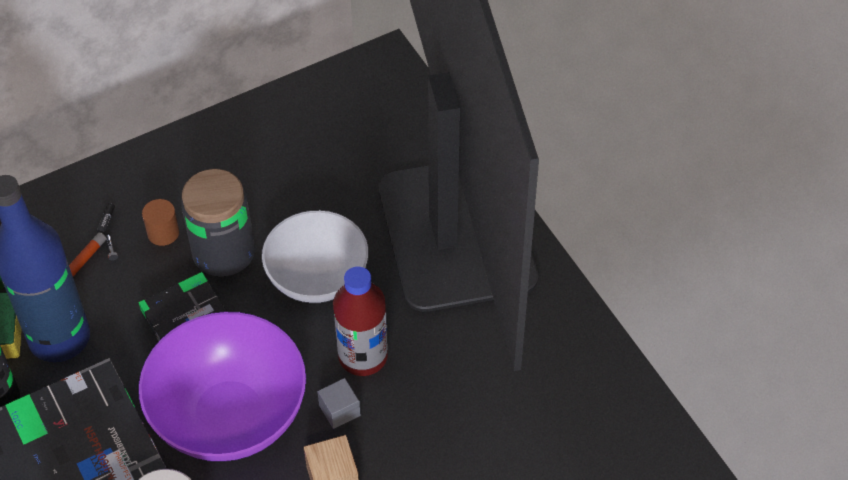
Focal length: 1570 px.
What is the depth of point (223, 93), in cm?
240.1
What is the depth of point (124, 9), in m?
2.167
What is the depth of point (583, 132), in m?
3.126
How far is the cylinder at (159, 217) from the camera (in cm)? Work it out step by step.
True span ≈ 5.8 cm
Edges: (155, 200), (166, 244)
Apparent span = √((166 - 155)² + (244 - 200)²) = 45 px
Distance from the camera = focal length · true span / apparent span = 1570 · 5.8 / 45 = 202.4 cm
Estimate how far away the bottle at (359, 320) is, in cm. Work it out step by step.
True span ≈ 5.7 cm
Edges: (335, 323), (385, 318)
Apparent span = √((385 - 335)² + (323 - 318)²) = 50 px
Distance from the camera = focal length · true span / apparent span = 1570 · 5.7 / 50 = 179.0 cm
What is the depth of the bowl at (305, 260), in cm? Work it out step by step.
True span ≈ 12.3 cm
Edges: (278, 288), (348, 219)
Apparent span = √((348 - 278)² + (288 - 219)²) = 98 px
Distance from the camera = focal length · true span / apparent span = 1570 · 12.3 / 98 = 197.1 cm
